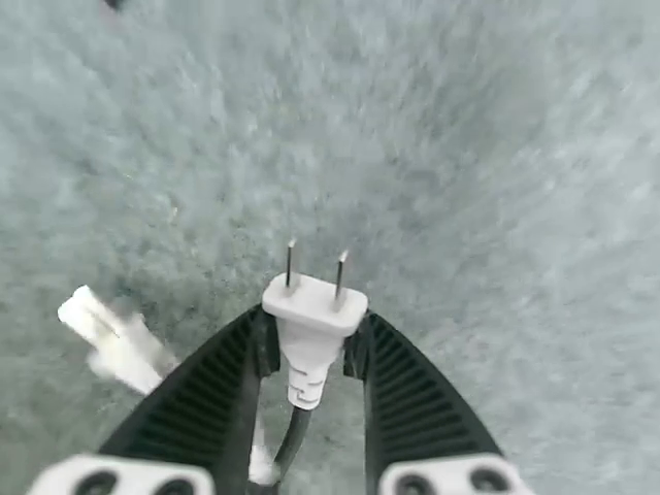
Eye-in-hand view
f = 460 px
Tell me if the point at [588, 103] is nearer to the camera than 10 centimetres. no
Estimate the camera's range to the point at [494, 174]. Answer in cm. Close to 19.4 centimetres.
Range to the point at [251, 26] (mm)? 145 millimetres from the camera.
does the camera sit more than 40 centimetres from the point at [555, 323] no
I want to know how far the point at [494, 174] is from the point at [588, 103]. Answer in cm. Approximately 5.3 centimetres.
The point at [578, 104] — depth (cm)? Around 19.9 centimetres.
